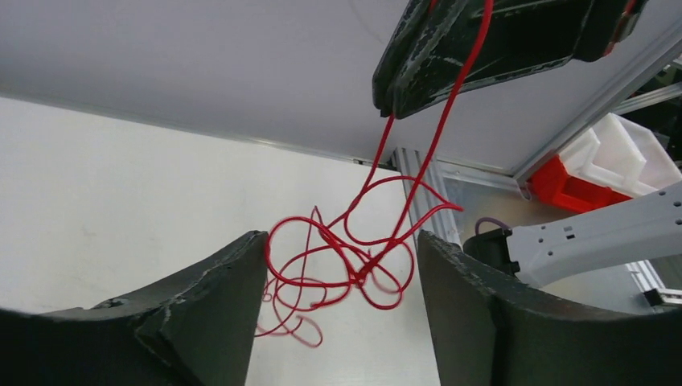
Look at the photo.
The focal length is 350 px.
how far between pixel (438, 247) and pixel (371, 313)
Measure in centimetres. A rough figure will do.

38 cm.

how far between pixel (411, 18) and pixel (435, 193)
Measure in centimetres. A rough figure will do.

55 cm.

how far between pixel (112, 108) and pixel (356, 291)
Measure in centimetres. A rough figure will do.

48 cm.

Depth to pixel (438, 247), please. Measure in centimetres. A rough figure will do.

12 cm.

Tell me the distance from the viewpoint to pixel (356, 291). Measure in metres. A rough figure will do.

0.48 m.

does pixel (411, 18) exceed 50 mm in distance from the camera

Yes.

